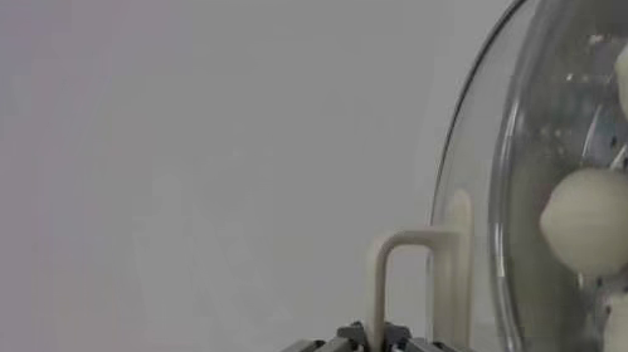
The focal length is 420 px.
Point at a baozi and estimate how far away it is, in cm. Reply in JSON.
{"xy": [593, 221], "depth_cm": 26.6}
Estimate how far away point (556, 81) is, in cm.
29.2
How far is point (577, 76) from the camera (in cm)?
28.5
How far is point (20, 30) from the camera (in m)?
0.515
